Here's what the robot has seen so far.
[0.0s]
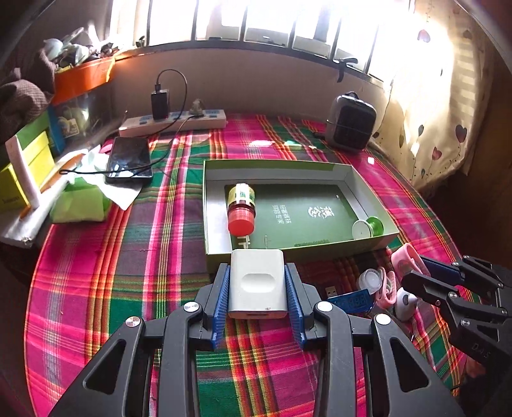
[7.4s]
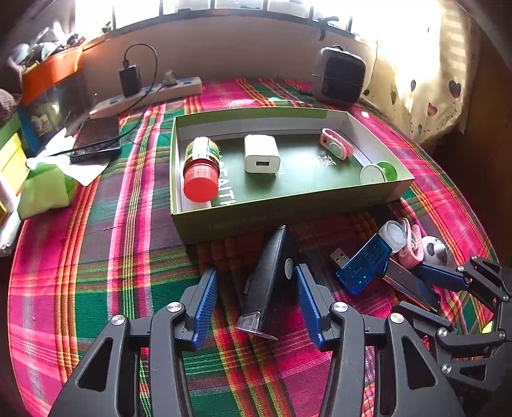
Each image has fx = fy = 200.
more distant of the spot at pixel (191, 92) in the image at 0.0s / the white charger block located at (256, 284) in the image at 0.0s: the spot at pixel (191, 92) in the image at 0.0s
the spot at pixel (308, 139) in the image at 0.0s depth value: 17 inches
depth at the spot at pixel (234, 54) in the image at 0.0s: 16 inches
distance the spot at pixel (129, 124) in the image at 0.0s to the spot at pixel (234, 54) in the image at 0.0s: 13 inches
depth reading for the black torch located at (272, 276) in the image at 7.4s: 4 inches
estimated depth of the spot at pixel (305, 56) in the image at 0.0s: 16 inches
